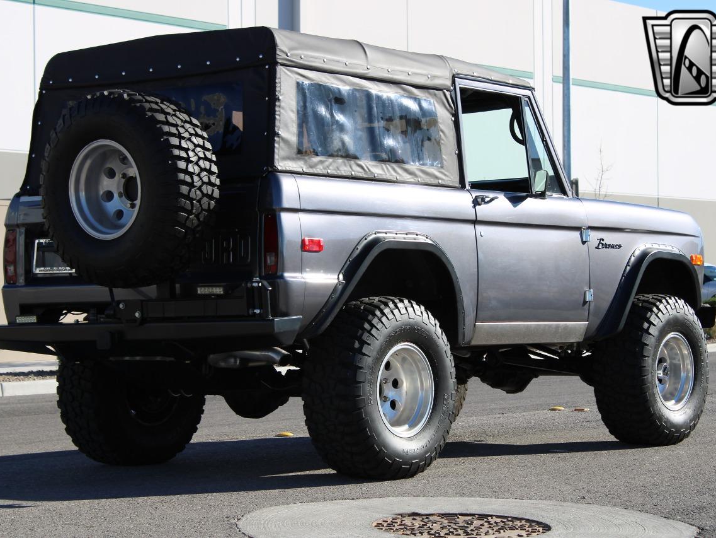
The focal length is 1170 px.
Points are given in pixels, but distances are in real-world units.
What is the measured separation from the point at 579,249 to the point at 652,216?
1003 mm

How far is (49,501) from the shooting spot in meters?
6.19

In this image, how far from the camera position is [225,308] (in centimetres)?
616

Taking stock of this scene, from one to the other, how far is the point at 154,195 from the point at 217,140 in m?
0.76

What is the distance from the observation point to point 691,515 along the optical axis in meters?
5.68

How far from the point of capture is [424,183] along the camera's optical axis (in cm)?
711

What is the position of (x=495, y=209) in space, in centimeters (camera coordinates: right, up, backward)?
(87, 38, -745)

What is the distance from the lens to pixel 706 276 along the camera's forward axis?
3048cm

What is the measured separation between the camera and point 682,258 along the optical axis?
878 centimetres

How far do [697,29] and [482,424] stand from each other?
83.9ft

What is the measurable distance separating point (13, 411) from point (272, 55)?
6.80m

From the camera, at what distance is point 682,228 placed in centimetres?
899

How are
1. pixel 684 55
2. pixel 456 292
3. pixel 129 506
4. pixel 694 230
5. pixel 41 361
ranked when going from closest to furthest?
pixel 129 506 → pixel 456 292 → pixel 694 230 → pixel 41 361 → pixel 684 55

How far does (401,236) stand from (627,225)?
2482 mm

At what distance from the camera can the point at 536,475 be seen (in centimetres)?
693

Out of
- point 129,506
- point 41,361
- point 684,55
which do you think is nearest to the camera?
point 129,506

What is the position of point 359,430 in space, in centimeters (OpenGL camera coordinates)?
(1, -87, -632)

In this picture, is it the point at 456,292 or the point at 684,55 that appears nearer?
the point at 456,292

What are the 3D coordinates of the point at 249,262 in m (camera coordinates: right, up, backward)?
(-0.57, 0.03, -6.20)

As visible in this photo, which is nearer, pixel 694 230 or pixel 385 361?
pixel 385 361

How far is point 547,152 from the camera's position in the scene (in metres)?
8.25

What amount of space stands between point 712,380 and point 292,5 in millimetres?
16357
